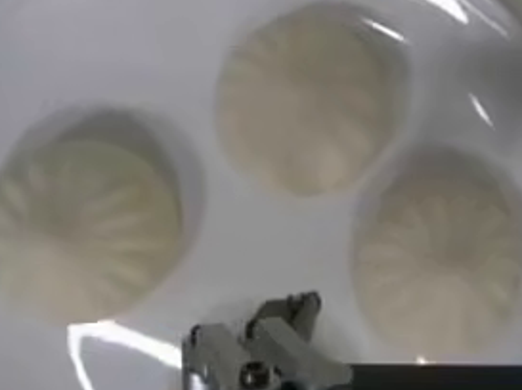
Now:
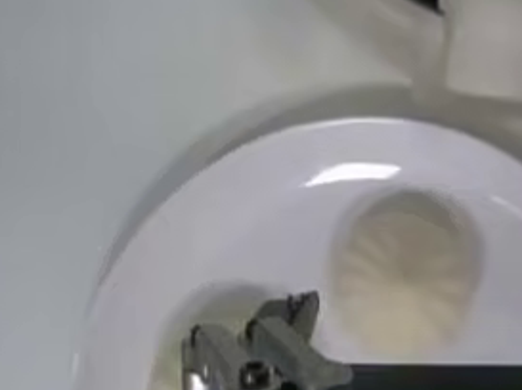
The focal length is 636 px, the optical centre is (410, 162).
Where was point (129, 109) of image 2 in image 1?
out of view
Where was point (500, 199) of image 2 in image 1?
[431, 19]
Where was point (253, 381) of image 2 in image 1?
on the gripper
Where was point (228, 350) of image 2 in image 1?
on the gripper
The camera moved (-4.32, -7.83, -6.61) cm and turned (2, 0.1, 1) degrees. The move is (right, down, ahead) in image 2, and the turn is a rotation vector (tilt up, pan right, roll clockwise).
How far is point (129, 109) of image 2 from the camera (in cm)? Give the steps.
Match in image 1: out of view, so can't triangulate
Estimated depth ≈ 36.5 cm
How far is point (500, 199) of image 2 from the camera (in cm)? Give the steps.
Match in image 1: (431, 19)
Lens distortion: small
With the camera's turn undone = (431, 19) rotated by (-2, -0.1, -1) degrees = (427, 42)
Shift in y = 42 - 199 = -157 px
Pixels from centre = 42 - 162 = -120 px
Depth = (focal length * move down - pixels from centre * move ahead) / shift = (636 * (-7.83) - (-120) * (-6.61)) / (-157) = (-4979.88 - 793.2) / (-157) = -5773.08 / (-157) = 36.8 cm
